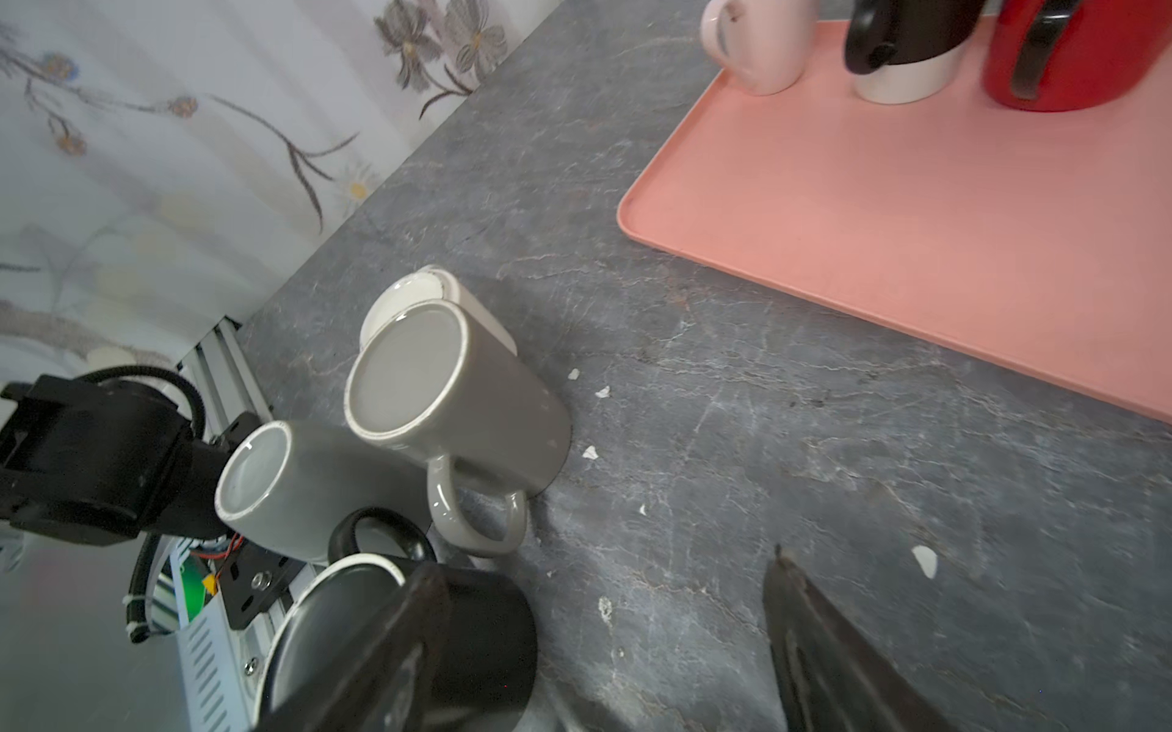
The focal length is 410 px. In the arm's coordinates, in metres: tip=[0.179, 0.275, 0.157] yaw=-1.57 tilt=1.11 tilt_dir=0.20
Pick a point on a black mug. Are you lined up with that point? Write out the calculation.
Black mug: pixel (905, 36)
Spot straight below the gripper: (707, 622)
Gap right in the image: about 0.188 m
Gap up in the image: about 0.305 m
Image right, in the arm's axes = (cos(yaw), sin(yaw)) = (cos(-1.57), sin(-1.57)) = (0.001, -1.000)
Image up, in the arm's axes = (-sin(yaw), cos(yaw)) = (1.000, 0.001)
Move = gap right * image right + gap up * image up = 0.188 * (0.001, -1.000) + 0.305 * (1.000, 0.001) = (0.305, -0.188) m
Goal = tip + move = (0.179, 0.275) + (0.305, -0.188) = (0.484, 0.087) m
Distance to move = sqrt(0.305^2 + (-0.188)^2) = 0.358 m
Lined up (within 0.02 m)? 0.358 >= 0.02, so no
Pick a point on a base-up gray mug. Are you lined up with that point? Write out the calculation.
Base-up gray mug: pixel (445, 400)
Spot straight below the gripper: (707, 622)
Gap right in the image: about -0.087 m
Gap up in the image: about 0.079 m
Image right, in the arm's axes = (cos(yaw), sin(yaw)) = (cos(-1.57), sin(-1.57)) = (0.001, -1.000)
Image up, in the arm's axes = (-sin(yaw), cos(yaw)) = (1.000, 0.001)
Move = gap right * image right + gap up * image up = -0.087 * (0.001, -1.000) + 0.079 * (1.000, 0.001) = (0.079, 0.087) m
Goal = tip + move = (0.179, 0.275) + (0.079, 0.087) = (0.258, 0.362) m
Distance to move = sqrt(0.079^2 + 0.087^2) = 0.118 m
Lined up (within 0.02 m)? 0.118 >= 0.02, so no
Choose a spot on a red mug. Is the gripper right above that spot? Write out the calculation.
Red mug: pixel (1072, 52)
Spot straight below the gripper: (707, 622)
Gap right in the image: about 0.256 m
Gap up in the image: about 0.254 m
Image right, in the arm's axes = (cos(yaw), sin(yaw)) = (cos(-1.57), sin(-1.57)) = (0.001, -1.000)
Image up, in the arm's axes = (-sin(yaw), cos(yaw)) = (1.000, 0.001)
Move = gap right * image right + gap up * image up = 0.256 * (0.001, -1.000) + 0.254 * (1.000, 0.001) = (0.254, -0.256) m
Goal = tip + move = (0.179, 0.275) + (0.254, -0.256) = (0.433, 0.019) m
Distance to move = sqrt(0.254^2 + (-0.256)^2) = 0.361 m
Lined up (within 0.02 m)? 0.361 >= 0.02, so no
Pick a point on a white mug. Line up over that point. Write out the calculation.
White mug: pixel (766, 28)
Spot straight below the gripper: (707, 622)
Gap right in the image: about 0.113 m
Gap up in the image: about 0.361 m
Image right, in the arm's axes = (cos(yaw), sin(yaw)) = (cos(-1.57), sin(-1.57)) = (0.001, -1.000)
Image up, in the arm's axes = (-sin(yaw), cos(yaw)) = (1.000, 0.001)
Move = gap right * image right + gap up * image up = 0.113 * (0.001, -1.000) + 0.361 * (1.000, 0.001) = (0.361, -0.113) m
Goal = tip + move = (0.179, 0.275) + (0.361, -0.113) = (0.540, 0.162) m
Distance to move = sqrt(0.361^2 + (-0.113)^2) = 0.378 m
Lined up before the move (within 0.02 m)? 0.378 >= 0.02, so no
